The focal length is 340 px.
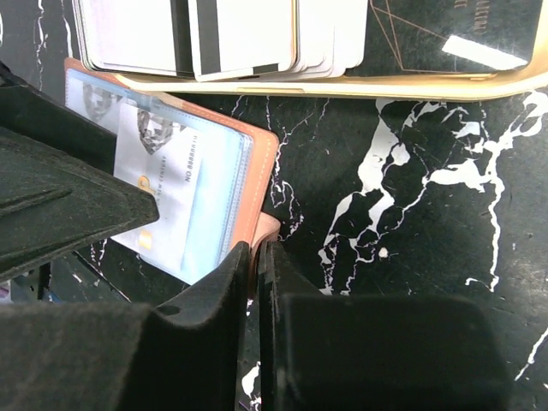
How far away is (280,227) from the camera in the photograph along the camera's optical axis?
17.2 cm

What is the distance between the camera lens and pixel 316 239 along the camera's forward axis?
163 millimetres

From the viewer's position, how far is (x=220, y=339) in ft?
0.210

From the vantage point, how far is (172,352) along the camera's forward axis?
4.4cm

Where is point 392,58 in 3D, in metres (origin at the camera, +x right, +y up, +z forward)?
(0.041, 0.052, 0.116)

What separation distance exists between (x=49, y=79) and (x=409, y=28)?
24.1 centimetres

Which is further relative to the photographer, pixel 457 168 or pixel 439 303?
pixel 457 168

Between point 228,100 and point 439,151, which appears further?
point 228,100

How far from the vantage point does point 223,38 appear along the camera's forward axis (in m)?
0.137

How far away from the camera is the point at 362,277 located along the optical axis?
0.157 metres

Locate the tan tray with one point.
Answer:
(428,86)

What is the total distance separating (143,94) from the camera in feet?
0.598

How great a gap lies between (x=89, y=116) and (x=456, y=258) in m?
0.213

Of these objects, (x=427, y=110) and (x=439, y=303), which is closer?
(x=439, y=303)

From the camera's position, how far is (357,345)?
0.103 ft

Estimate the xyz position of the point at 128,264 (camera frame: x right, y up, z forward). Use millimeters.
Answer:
(-106, -40, 242)

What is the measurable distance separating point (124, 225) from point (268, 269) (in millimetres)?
71
